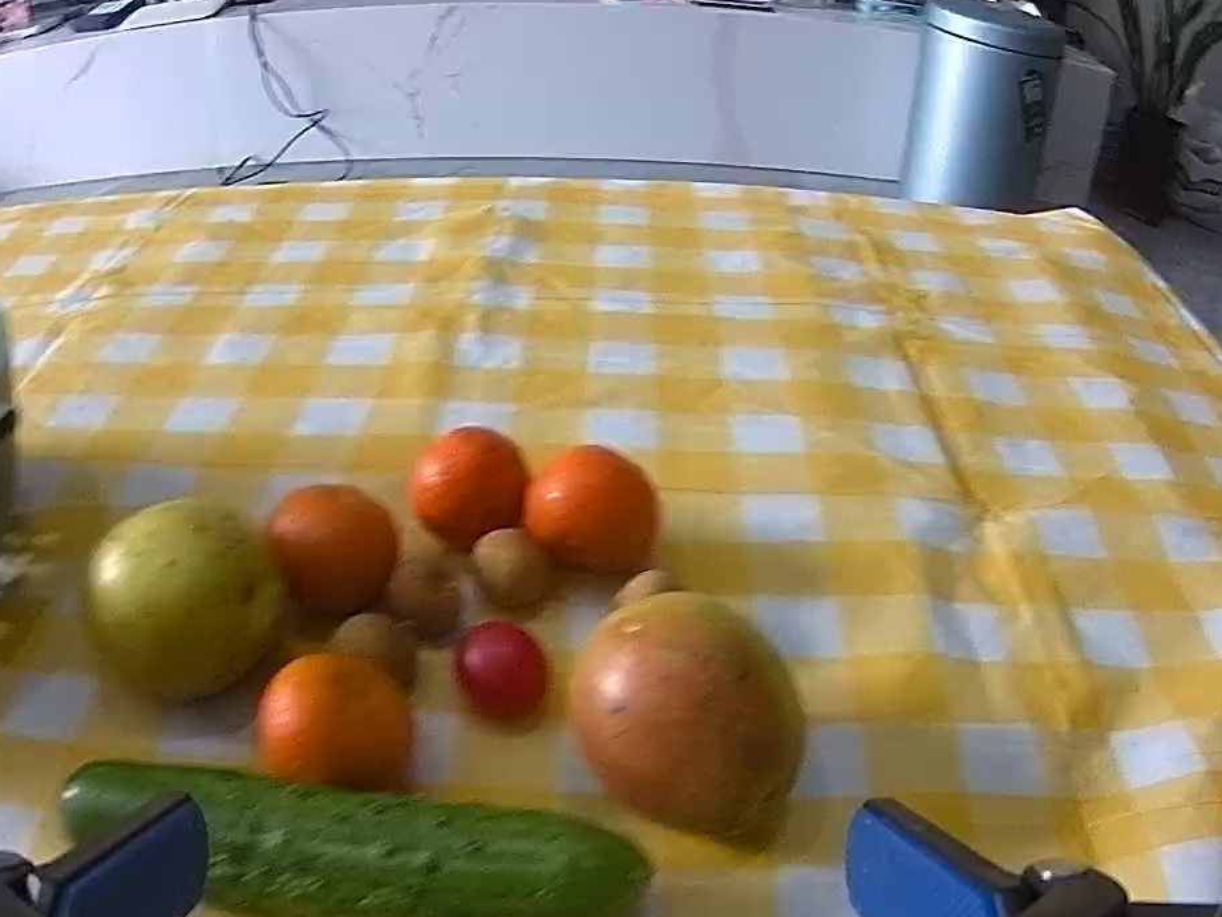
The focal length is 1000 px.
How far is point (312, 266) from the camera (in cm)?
53.1
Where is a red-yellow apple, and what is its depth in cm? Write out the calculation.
Position in the image: (686, 711)
Edges: (569, 680), (804, 743)
Size in the image = sqrt((804 - 569)^2 + (743 - 680)^2) = 243 px
True size: about 6.4 cm
Depth = focal length * true size / size in the image = 1000 * 6.4 / 243 = 26.3 cm
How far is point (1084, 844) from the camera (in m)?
0.261
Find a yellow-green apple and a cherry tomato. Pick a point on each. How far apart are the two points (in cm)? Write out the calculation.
Yellow-green apple: pixel (187, 598), depth: about 27.3 cm
Cherry tomato: pixel (502, 671), depth: about 29.5 cm
Difference in the image plane: about 9.2 cm
Depth difference = 29.5 - 27.3 = 2.2 cm
Straight-line distance = sqrt(difference in the image plane^2 + depth difference^2) = sqrt(9.2^2 + 2.2^2) = 9.5 cm
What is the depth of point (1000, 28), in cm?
126.7
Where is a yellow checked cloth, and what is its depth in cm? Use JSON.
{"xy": [812, 312], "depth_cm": 48.8}
